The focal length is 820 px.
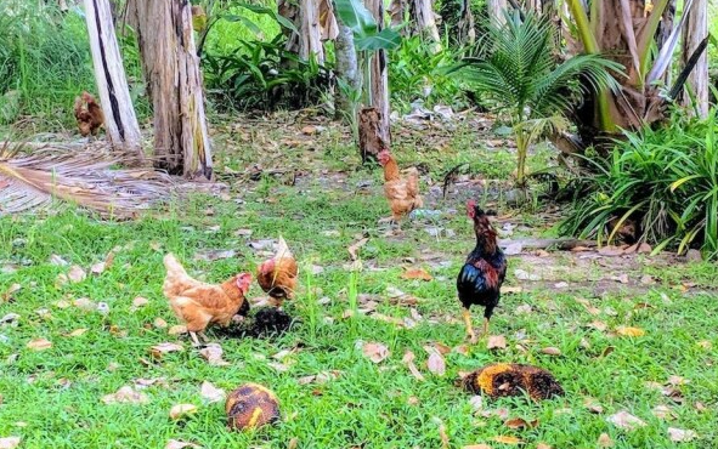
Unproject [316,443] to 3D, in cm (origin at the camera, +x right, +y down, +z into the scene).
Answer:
(-14, 71, 267)

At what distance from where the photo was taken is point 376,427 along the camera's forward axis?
276 cm

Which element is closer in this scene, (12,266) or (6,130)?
(12,266)

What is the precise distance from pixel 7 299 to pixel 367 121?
3.94 meters

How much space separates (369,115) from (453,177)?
39.8 inches

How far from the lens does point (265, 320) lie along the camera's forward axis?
11.9ft

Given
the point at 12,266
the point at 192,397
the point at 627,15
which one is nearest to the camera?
the point at 192,397

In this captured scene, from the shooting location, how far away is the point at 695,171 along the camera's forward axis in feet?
16.2

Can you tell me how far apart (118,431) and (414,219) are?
3.36 metres

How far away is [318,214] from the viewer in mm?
5853

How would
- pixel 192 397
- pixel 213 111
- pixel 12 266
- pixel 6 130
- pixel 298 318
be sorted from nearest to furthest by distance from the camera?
pixel 192 397
pixel 298 318
pixel 12 266
pixel 6 130
pixel 213 111

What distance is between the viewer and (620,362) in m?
3.30

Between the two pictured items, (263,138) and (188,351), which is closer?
(188,351)

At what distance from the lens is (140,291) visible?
4.11m

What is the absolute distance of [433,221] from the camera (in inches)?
226

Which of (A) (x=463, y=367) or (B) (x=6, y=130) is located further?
(B) (x=6, y=130)

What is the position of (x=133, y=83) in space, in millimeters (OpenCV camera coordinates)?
(-2616, -1638, 9551)

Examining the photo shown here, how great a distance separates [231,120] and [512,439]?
7330 millimetres

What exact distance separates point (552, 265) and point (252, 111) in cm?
595

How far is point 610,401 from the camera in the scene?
2964 mm

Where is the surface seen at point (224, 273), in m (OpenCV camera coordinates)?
(-0.73, 0.27, 4.47)

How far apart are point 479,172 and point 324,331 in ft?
13.0

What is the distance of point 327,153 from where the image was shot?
8.01 metres
